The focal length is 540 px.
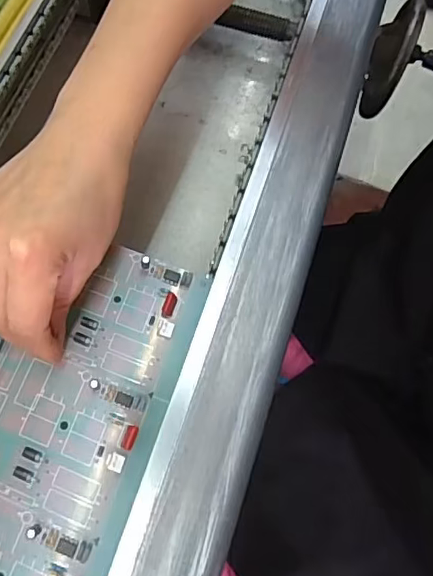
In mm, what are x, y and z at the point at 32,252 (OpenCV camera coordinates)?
(-79, -15, 222)

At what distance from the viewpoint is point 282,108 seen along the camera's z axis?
35.0 centimetres

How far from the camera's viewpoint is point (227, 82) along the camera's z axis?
1.581ft

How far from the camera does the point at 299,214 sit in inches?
12.84

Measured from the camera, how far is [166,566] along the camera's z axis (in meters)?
0.26

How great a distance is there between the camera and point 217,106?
0.47 m

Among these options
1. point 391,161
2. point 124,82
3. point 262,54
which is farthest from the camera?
point 391,161

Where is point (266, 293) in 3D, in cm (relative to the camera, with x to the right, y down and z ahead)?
(2.5, 0.1, 30.7)

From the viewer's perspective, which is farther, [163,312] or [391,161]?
[391,161]

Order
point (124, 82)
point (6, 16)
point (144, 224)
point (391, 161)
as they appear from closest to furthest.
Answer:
point (124, 82) < point (6, 16) < point (144, 224) < point (391, 161)

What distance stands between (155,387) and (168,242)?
0.17 m

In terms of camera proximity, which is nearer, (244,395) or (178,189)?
(244,395)

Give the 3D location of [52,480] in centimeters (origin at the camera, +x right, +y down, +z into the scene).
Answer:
(-8.4, 9.6, 27.5)

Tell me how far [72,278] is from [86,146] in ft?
0.21

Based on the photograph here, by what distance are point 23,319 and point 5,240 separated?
0.04 m

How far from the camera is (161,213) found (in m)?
0.44

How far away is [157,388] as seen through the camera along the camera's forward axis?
0.30 metres

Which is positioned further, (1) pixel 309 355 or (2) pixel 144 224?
(2) pixel 144 224

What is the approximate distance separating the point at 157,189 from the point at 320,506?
25.4 centimetres

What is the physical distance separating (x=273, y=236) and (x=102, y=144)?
0.391 feet

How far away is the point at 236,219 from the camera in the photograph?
33.2 cm

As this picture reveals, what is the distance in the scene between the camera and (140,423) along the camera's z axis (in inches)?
11.37
